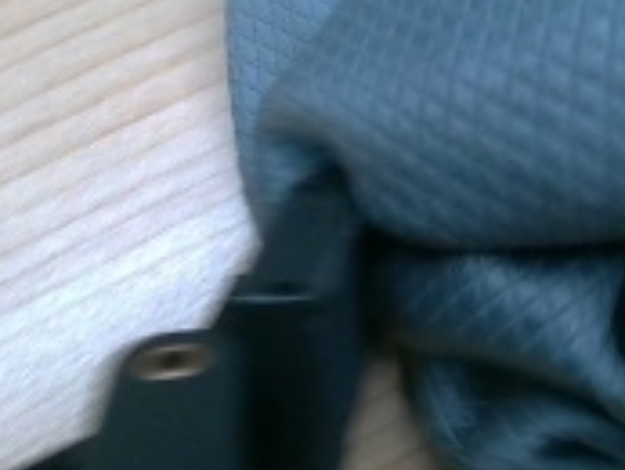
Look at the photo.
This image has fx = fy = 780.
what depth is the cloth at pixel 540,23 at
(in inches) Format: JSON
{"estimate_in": 2.9}
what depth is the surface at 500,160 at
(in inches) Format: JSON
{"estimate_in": 3.0}
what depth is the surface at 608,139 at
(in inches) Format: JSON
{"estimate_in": 2.8}
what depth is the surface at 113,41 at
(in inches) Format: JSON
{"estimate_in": 5.2}
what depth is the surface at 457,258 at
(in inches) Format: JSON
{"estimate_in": 3.4}
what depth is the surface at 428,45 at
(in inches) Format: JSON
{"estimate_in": 3.3}
